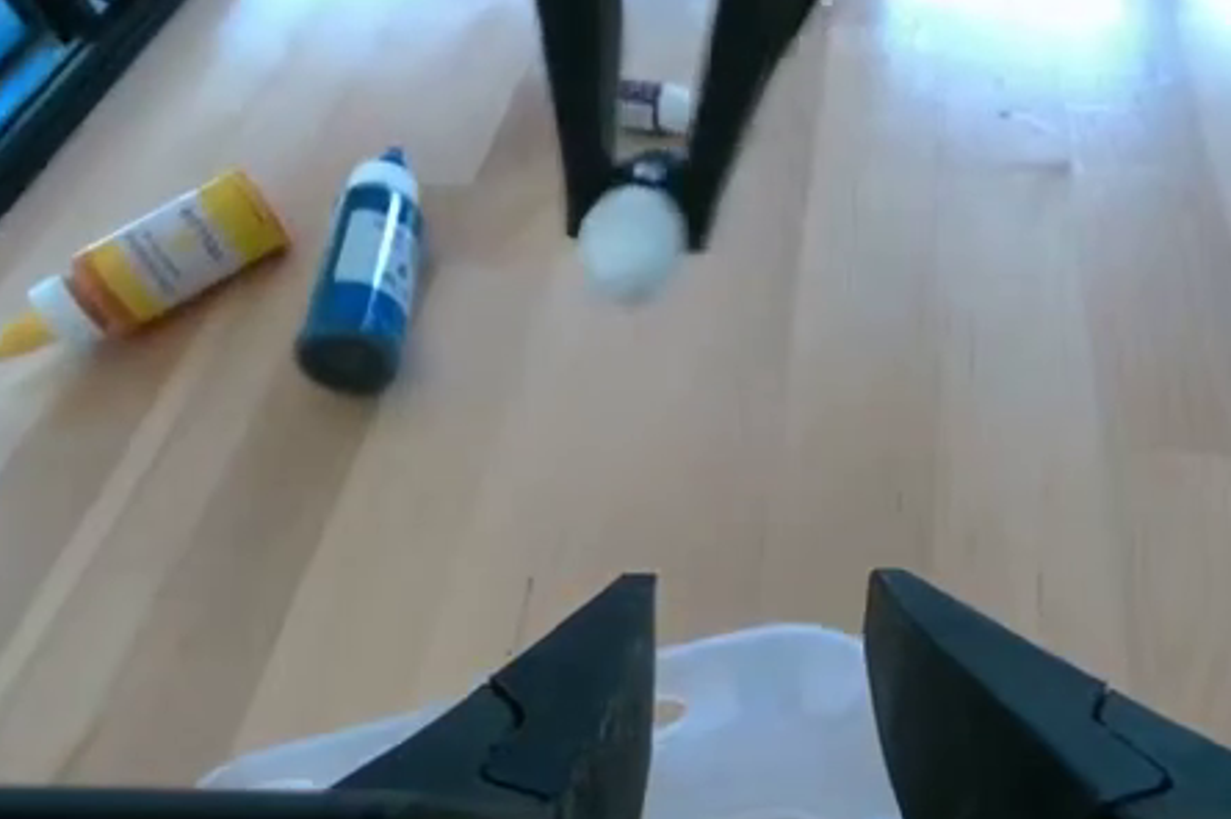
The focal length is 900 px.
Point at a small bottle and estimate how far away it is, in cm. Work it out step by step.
Pixel: (211, 233)
Opposite edges: (107, 239), (150, 319)
Span in pixels = √((150 - 107)² + (319 - 239)²) = 91 px
Actual span ≈ 3.3 cm
Distance = focal length · actual span / span in pixels = 900 · 3.3 / 91 = 32.6 cm
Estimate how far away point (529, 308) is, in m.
0.334
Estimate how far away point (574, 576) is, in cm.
26.5
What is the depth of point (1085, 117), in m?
0.346
